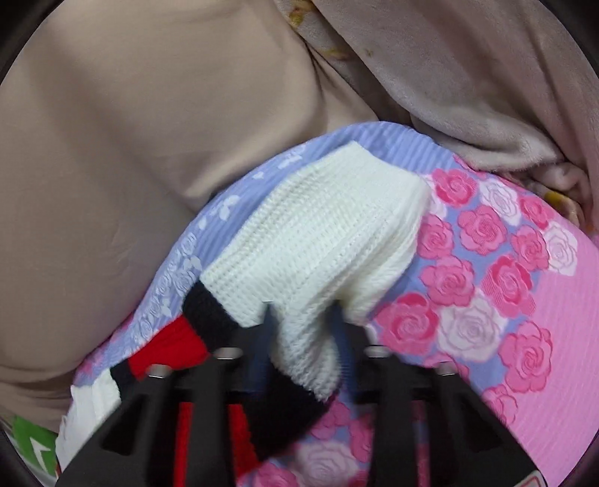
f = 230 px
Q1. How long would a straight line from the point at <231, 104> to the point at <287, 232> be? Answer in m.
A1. Around 0.169 m

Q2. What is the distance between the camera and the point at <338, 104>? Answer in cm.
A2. Around 22.2 cm

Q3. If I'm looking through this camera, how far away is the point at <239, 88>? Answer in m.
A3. Around 0.192 m

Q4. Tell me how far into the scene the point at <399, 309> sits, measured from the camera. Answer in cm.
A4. Around 12.5 cm

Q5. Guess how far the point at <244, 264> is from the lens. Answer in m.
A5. Around 0.131 m

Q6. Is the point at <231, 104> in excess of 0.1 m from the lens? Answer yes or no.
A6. Yes

